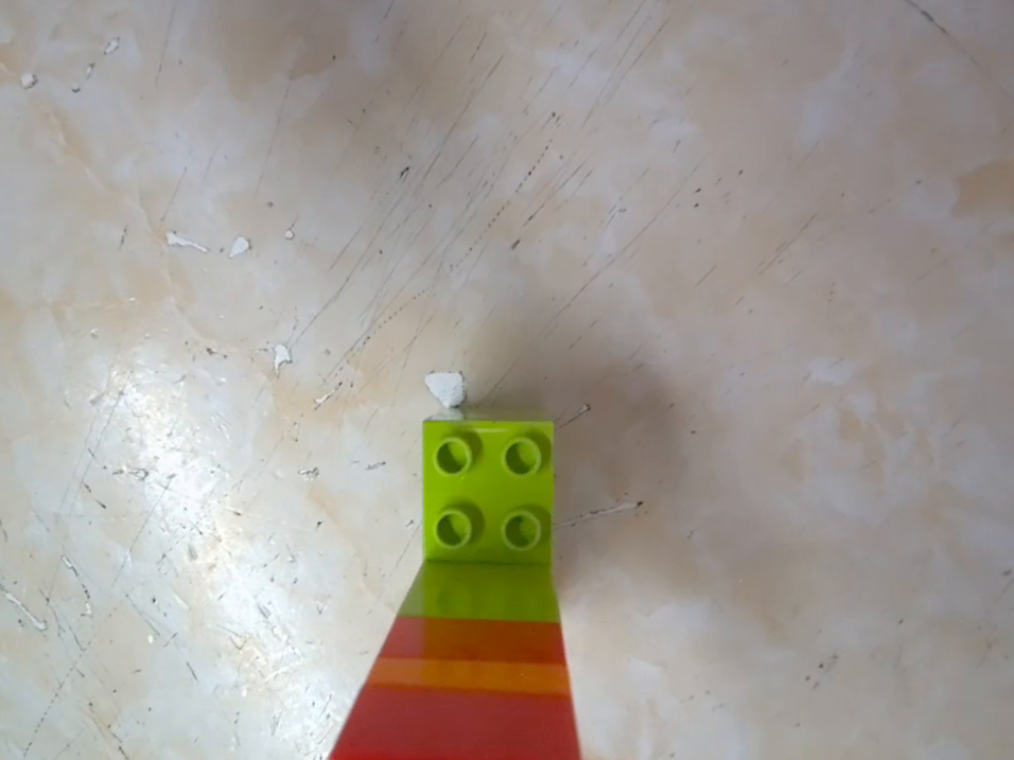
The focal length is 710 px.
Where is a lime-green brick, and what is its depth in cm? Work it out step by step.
Location: (489, 469)
Edges: (423, 492), (553, 492)
Size in the image = 553 - 423 = 130 px
Real size ≈ 3.1 cm
Depth = focal length × real size / size in the image = 710 × 3.1 / 130 = 16.9 cm
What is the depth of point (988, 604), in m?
0.21
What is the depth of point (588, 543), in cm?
22.5
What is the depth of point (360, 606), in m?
0.23
